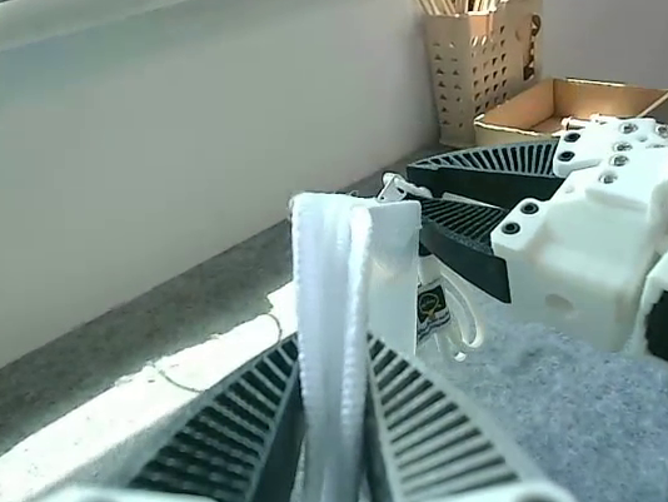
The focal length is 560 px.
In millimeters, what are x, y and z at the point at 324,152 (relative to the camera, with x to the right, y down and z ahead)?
(-10, -110, 631)

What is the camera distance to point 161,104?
0.505 meters

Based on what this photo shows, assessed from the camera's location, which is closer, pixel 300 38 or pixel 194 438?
pixel 194 438

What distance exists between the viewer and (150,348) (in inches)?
18.83

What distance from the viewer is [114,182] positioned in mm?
502

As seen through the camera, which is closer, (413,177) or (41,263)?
(413,177)

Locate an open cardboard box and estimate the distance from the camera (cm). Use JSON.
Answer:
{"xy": [571, 107], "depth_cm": 72.3}

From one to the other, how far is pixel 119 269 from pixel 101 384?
12.0cm

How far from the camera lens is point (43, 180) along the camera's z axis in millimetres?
468

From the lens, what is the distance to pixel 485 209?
231 mm

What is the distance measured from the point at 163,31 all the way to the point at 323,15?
170mm

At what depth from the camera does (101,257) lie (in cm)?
51.7

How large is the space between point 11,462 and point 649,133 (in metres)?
0.430

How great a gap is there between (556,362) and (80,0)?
0.439 meters

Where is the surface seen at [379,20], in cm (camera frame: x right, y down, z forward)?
(5.0, -25.2, 62.0)

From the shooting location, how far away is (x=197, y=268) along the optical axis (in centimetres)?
57.9

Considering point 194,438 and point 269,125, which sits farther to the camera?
point 269,125

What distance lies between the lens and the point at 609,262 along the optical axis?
17.1 centimetres
